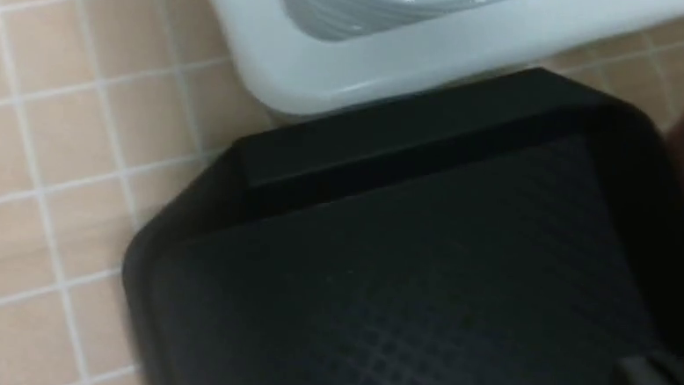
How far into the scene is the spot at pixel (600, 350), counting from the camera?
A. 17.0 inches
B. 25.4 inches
A

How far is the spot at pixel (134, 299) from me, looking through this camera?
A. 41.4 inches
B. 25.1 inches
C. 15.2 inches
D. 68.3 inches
C

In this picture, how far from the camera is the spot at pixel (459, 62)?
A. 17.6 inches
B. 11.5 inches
B

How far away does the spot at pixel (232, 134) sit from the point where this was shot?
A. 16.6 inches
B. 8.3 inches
A

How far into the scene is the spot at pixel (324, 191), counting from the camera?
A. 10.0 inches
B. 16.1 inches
B

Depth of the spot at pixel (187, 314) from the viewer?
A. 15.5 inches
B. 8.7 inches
A

